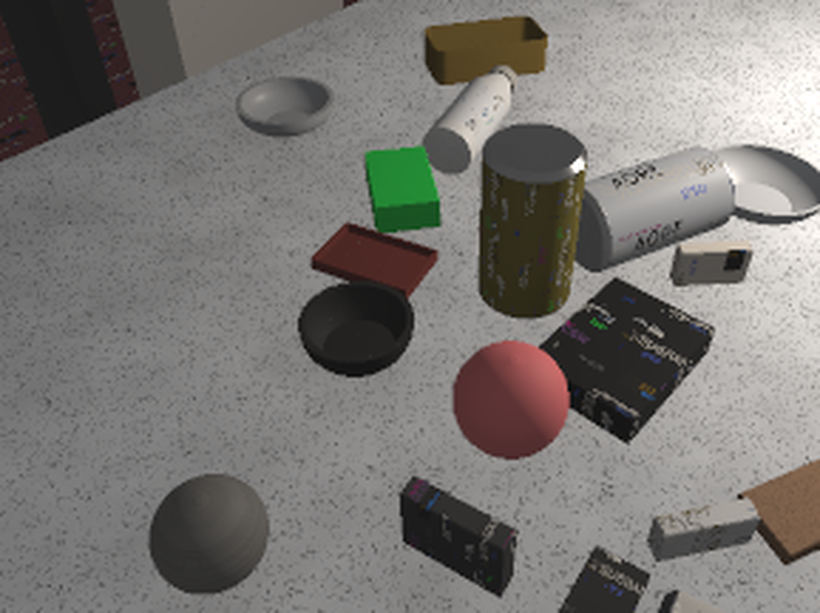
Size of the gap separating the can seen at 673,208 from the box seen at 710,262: 0.4 inches
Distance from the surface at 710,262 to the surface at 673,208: 1.8 inches
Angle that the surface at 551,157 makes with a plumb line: 88°
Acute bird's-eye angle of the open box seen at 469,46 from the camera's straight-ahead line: 78°
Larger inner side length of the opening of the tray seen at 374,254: 3.0 inches
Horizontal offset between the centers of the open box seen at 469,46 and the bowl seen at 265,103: 8.9 inches
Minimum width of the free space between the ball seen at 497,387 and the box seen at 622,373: 0.4 inches
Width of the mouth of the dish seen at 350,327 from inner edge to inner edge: 2.6 inches
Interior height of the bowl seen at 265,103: 1.0 inches
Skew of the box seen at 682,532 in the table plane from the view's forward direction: 83°
